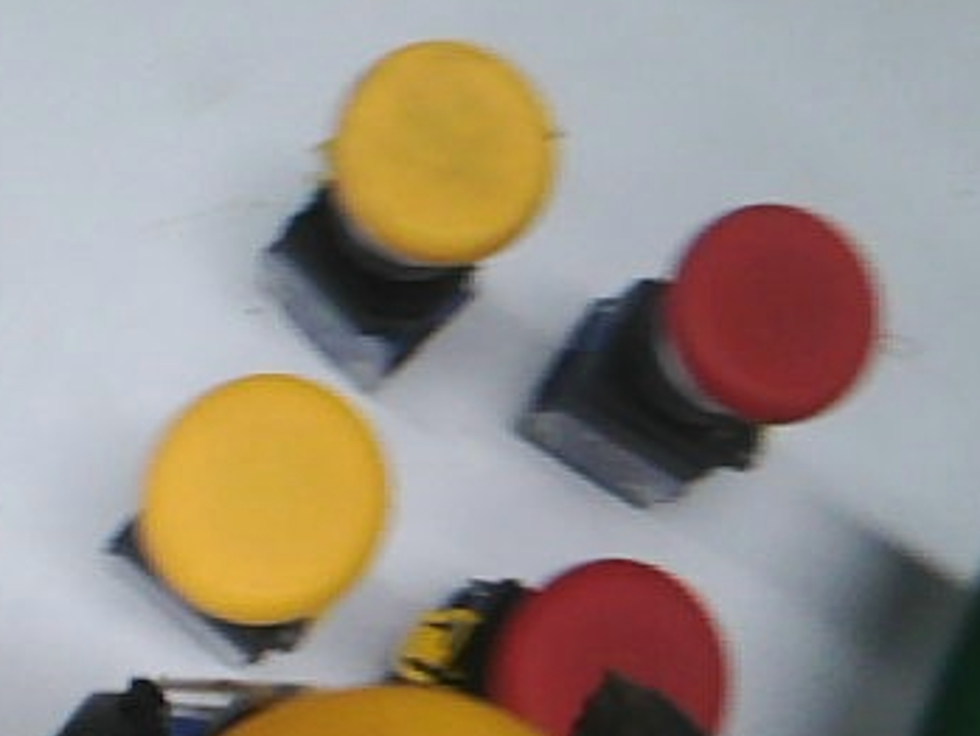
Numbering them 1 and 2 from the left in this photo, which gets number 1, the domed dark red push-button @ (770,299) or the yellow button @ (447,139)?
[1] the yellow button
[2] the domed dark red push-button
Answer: 1
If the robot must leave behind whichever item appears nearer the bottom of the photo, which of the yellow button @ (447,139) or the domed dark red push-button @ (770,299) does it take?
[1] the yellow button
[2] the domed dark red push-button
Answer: 1
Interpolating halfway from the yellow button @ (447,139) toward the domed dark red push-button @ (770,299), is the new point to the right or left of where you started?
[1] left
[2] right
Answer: 2
